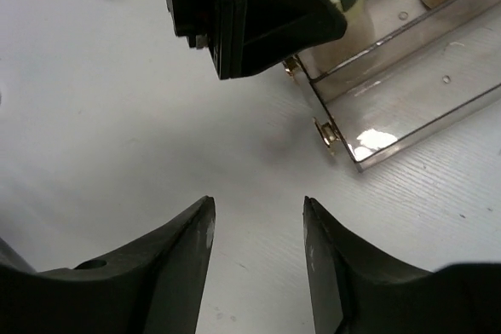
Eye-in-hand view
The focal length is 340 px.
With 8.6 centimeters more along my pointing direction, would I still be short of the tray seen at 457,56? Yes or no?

yes

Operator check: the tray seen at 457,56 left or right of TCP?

Pretty sure it's right.

